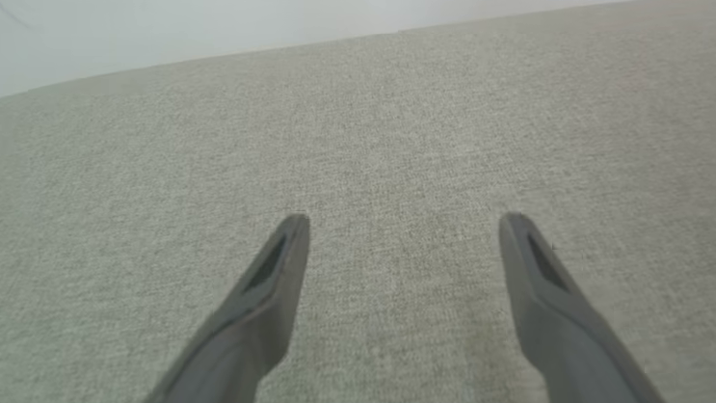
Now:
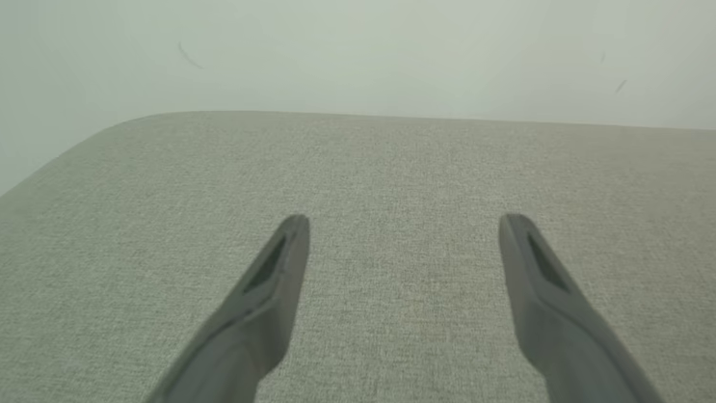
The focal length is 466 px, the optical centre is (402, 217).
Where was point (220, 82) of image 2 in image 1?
[73, 44]
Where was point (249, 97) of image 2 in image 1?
[117, 57]
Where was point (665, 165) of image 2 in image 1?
[706, 44]
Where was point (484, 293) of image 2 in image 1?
[478, 363]
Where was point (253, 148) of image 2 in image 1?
[82, 137]
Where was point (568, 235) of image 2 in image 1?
[603, 198]
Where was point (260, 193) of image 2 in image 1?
[75, 217]
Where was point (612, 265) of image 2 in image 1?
[697, 245]
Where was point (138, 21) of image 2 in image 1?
out of view
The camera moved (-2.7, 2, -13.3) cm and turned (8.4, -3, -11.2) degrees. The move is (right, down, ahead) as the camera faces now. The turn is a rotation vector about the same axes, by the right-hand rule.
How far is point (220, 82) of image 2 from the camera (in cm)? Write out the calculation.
In image 1: (73, 44)
Lens distortion: too large to triangulate
Depth ≈ 63.7 cm
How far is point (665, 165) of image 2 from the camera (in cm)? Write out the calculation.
In image 1: (706, 44)
Lens distortion: small
Without the rotation = (706, 44) rotated by (-8.4, 3, 11.2) degrees = (753, 177)
Disparity in x = 753 - 665 = 88 px
Pixels from centre = 753 - 402 = 351 px
Depth = (focal length * move right - pixels from centre * move ahead) / disparity = (466 * (-2.7) - 351 * (-13.3)) / 88 = (-1258.2 - (-4668.3)) / 88 = 3410.1 / 88 = 38.8 cm
